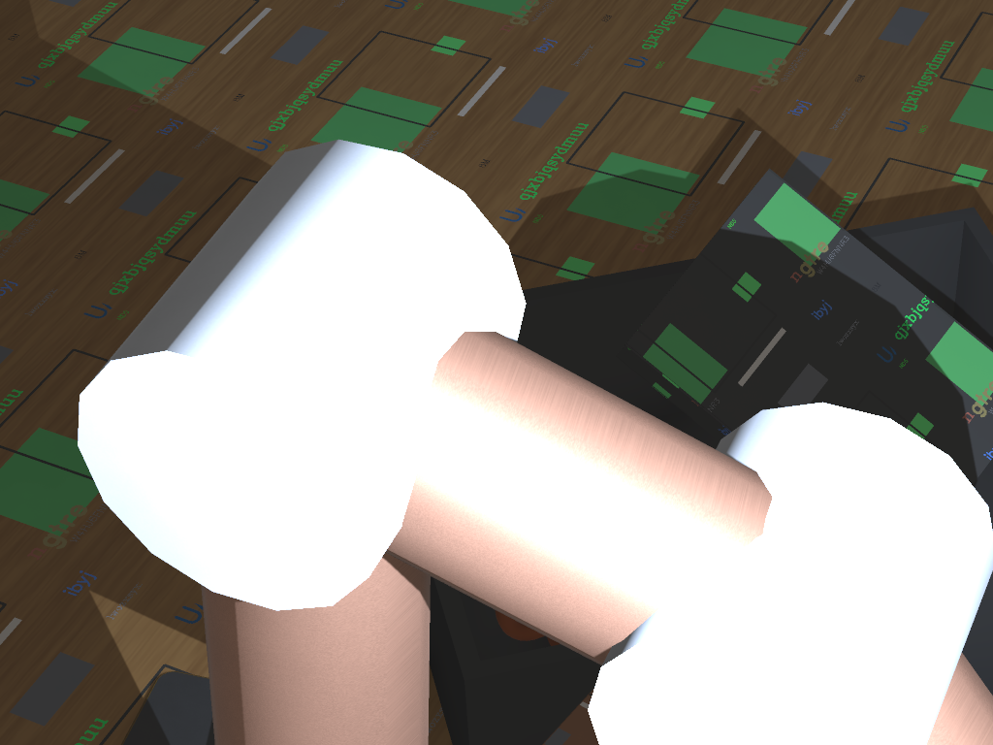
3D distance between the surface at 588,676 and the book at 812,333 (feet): 0.8
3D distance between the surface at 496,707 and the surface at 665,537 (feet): 1.8
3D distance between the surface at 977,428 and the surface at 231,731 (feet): 2.1
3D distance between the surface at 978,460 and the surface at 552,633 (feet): 2.2
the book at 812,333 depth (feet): 4.3
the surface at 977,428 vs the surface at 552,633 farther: surface at 977,428
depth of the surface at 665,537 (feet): 2.2
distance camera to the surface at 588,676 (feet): 4.0
